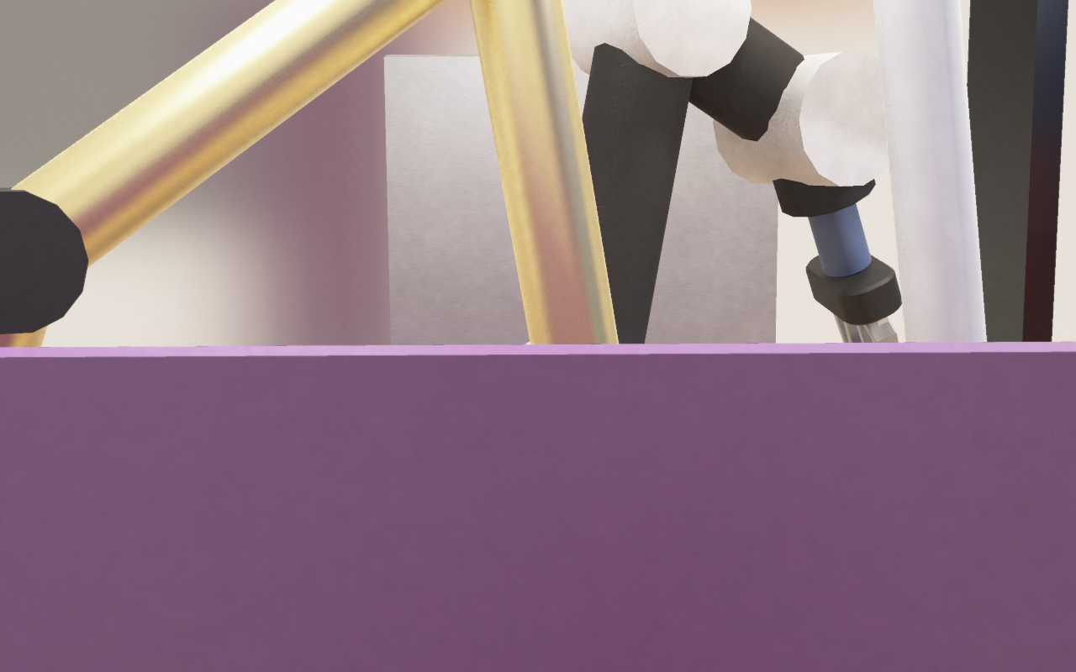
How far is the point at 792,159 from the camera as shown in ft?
3.477

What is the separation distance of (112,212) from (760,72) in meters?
0.570

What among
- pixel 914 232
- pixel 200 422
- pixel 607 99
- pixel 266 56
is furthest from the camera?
pixel 607 99

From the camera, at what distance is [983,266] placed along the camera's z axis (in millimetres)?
3979

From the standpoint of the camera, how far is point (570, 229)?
2.530ft

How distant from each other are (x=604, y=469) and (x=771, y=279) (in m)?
1.719

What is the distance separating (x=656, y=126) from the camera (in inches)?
40.33

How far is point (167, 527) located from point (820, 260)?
2.799 feet

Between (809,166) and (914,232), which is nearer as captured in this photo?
(914,232)

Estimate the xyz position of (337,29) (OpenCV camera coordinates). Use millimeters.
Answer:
(-107, -163, 697)

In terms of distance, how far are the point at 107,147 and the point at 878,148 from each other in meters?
0.648

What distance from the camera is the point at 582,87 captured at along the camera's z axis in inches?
80.15

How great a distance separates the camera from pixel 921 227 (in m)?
0.890

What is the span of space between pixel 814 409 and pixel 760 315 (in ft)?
5.620

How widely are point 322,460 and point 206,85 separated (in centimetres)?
34.1

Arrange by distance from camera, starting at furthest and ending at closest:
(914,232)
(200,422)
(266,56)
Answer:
(914,232), (266,56), (200,422)

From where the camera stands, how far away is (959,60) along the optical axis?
864mm

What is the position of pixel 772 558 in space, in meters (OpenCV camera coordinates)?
(0.072, 0.068, 0.399)

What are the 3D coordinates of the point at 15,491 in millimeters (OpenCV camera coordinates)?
(-159, 48, 399)

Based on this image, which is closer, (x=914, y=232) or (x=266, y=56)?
(x=266, y=56)

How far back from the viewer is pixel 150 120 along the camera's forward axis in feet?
2.185

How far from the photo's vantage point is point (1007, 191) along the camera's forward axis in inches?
148.32
